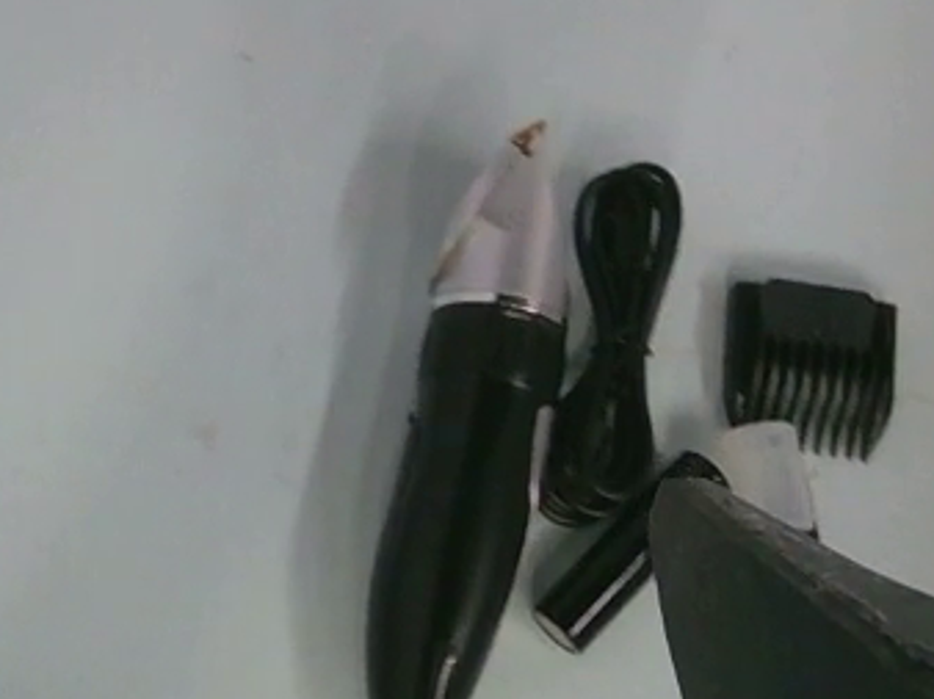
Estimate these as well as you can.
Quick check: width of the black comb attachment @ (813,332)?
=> 4.8 centimeters
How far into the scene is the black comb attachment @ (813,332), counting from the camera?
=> 34.9 centimeters
